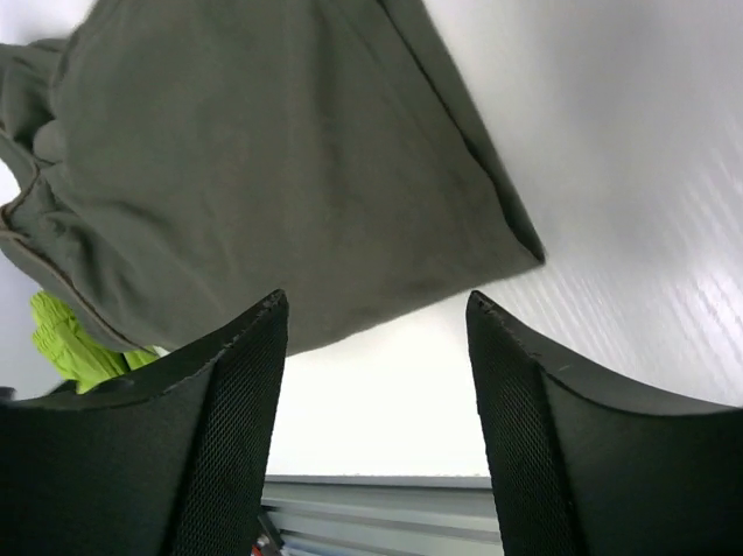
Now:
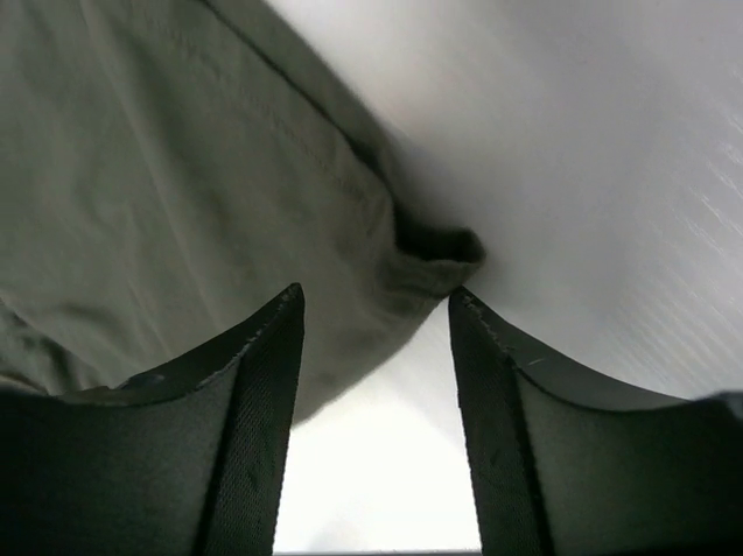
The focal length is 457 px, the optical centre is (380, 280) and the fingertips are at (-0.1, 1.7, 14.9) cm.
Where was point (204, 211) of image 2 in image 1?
[326, 156]
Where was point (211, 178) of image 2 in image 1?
[338, 134]
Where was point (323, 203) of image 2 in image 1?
[424, 177]
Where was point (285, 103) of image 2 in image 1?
[424, 101]
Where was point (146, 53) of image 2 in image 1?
[327, 29]
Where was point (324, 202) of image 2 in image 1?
[426, 176]
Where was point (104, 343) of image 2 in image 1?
[156, 243]
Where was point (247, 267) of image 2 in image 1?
[340, 209]
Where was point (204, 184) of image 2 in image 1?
[331, 136]
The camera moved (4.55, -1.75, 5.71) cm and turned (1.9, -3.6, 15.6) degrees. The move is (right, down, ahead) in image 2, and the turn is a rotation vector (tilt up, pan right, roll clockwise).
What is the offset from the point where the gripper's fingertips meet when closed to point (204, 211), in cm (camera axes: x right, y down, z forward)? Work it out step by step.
In image 1: (326, 156)
Lens distortion: small
Without the rotation = (326, 156) rotated by (-1.9, 3.6, -15.6) degrees = (326, 188)
Shift in x = 326 - 204 = 122 px
Pixels from centre = 326 - 380 = -54 px
Depth = (focal length × move right - pixels from centre × move ahead) / shift = (457 × 4.55 - (-54) × 5.71) / 122 = (2079.35 - (-308.34)) / 122 = 2387.69 / 122 = 19.6 cm
Right of the camera = (x - centre x) × depth / focal length = (204 - 380) × 19.6 / 457 = -7.5 cm
Down from the camera = (y - centre y) × depth / focal length = (211 - 280) × 19.6 / 457 = -3.0 cm
From the fingertips = (right, down, depth) - fingertips = (-7.5, -3.0, 19.6) - (-0.1, 1.7, 14.9) = (-7.4, -4.7, 4.7) cm
Is that point where the fingertips would close? no
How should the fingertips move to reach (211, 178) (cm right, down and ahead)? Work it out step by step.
In image 1: (338, 134)
Lens distortion: small
Without the rotation = (338, 134) rotated by (-1.9, 3.6, -15.6) degrees = (332, 164)
Shift in x = 332 - 211 = 121 px
Pixels from centre = 332 - 380 = -48 px
Depth = (focal length × move right - pixels from centre × move ahead) / shift = (457 × 4.55 - (-48) × 5.71) / 121 = (2079.35 - (-274.08)) / 121 = 2353.43 / 121 = 19.4 cm
Right of the camera = (x - centre x) × depth / focal length = (211 - 380) × 19.4 / 457 = -7.2 cm
Down from the camera = (y - centre y) × depth / focal length = (178 - 280) × 19.4 / 457 = -4.3 cm
From the fingertips = (right, down, depth) - fingertips = (-7.2, -4.3, 19.4) - (-0.1, 1.7, 14.9) = (-7.1, -6.0, 4.5) cm
Is that point where the fingertips would close? no
